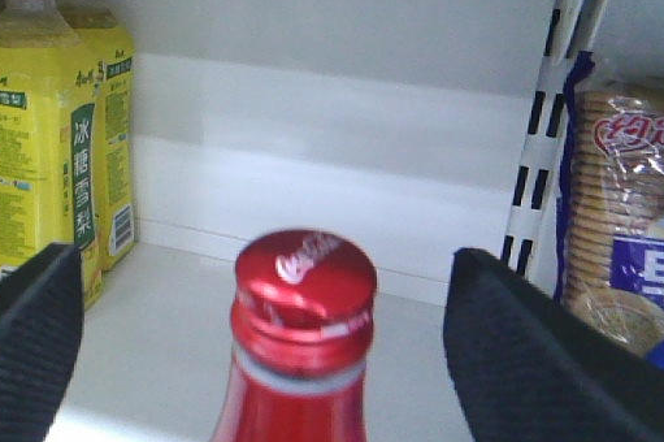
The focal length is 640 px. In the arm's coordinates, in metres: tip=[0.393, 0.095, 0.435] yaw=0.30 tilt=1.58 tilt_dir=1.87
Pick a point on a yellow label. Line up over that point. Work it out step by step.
Yellow label: pixel (35, 94)
Where the gripper would land: (271, 294)
Gap right in the image ~ -0.122 m
Gap up in the image ~ 0.231 m
Image right, in the arm's axes = (cos(yaw), sin(yaw)) = (cos(0.30), sin(0.30)) = (0.955, 0.296)
Image up, in the arm's axes = (-sin(yaw), cos(yaw)) = (-0.296, 0.955)
Move = gap right * image right + gap up * image up = -0.122 * (0.955, 0.296) + 0.231 * (-0.296, 0.955) = (-0.185, 0.184) m
New position = tip + move = (0.393, 0.095) + (-0.185, 0.184) = (0.208, 0.279) m
Length of the move = sqrt((-0.185)**2 + 0.184**2) = 0.261 m
Lined up to begin with (within 0.02 m)? 0.261 >= 0.02, so no
